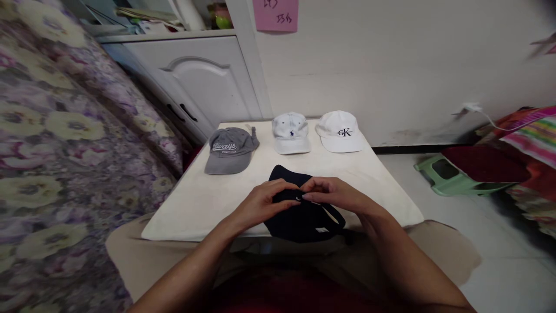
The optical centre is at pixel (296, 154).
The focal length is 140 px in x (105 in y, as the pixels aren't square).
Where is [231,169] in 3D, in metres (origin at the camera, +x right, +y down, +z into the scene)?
(-0.220, 0.066, 0.477)

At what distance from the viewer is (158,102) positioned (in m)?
0.717

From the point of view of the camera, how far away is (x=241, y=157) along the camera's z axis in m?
0.507

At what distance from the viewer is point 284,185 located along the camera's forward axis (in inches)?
10.17

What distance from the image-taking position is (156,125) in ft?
1.995

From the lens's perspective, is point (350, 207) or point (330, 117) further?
point (330, 117)

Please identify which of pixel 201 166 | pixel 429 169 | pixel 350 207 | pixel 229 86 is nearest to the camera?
pixel 350 207

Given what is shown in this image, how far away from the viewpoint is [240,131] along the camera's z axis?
527mm

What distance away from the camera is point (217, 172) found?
1.494ft

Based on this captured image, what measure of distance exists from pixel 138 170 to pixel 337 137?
779 mm

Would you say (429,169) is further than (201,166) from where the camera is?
Yes

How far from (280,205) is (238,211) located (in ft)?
0.233

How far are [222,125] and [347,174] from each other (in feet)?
2.155

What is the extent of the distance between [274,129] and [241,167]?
23.5cm

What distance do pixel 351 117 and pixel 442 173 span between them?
3.870ft

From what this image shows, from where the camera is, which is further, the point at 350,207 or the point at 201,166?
the point at 201,166

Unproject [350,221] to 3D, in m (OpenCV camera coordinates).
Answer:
(0.132, 0.216, 0.346)

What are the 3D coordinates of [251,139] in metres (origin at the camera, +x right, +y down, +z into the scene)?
(-0.174, -0.079, 0.543)

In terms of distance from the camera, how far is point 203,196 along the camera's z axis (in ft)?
1.366

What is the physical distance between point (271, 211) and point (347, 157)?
381 mm

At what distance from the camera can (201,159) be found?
1.744ft

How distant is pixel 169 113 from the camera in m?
0.775

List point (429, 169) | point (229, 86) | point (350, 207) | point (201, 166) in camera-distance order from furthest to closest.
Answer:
point (429, 169) > point (229, 86) > point (201, 166) > point (350, 207)
